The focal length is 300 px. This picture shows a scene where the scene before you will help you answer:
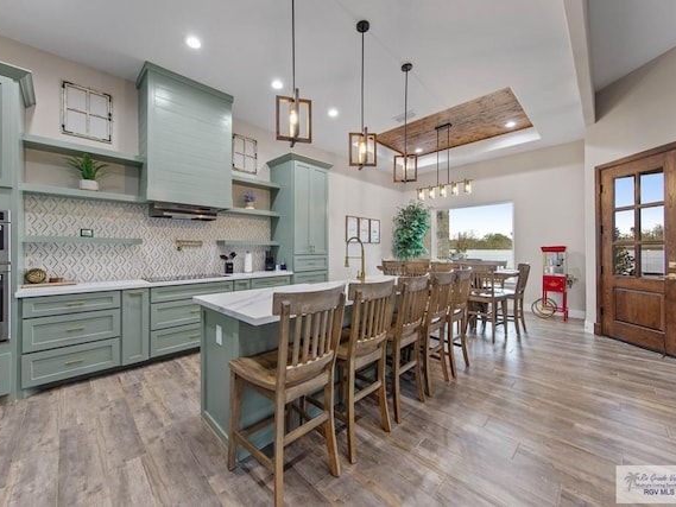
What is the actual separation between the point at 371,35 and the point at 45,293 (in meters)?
3.70

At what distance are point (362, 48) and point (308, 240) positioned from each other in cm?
270

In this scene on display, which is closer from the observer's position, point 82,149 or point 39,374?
point 39,374

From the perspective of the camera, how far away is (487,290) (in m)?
4.37

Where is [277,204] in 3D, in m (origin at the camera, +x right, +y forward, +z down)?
(-1.00, 4.82, -0.79)

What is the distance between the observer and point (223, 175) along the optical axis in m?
3.78

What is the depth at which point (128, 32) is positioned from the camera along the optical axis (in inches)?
106

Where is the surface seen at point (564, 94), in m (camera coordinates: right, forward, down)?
(2.84, 3.90, -2.00)

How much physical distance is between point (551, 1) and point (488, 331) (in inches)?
154

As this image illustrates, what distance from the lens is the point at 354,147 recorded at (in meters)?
5.35

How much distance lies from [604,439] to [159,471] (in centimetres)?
277

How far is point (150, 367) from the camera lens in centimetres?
309

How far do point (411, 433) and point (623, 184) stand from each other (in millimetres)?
4384

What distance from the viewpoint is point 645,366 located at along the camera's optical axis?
3.30m

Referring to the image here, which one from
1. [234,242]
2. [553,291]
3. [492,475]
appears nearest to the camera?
[492,475]

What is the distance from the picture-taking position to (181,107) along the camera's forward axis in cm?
339

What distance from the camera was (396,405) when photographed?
2187mm

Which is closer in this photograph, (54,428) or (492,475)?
(492,475)

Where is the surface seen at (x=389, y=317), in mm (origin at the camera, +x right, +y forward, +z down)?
(339, 2043, 432)

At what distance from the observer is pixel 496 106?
456cm

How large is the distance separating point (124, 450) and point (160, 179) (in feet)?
8.48

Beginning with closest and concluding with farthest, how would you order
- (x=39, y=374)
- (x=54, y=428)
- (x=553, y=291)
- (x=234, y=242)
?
1. (x=54, y=428)
2. (x=39, y=374)
3. (x=234, y=242)
4. (x=553, y=291)

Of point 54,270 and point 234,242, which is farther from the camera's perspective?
point 234,242
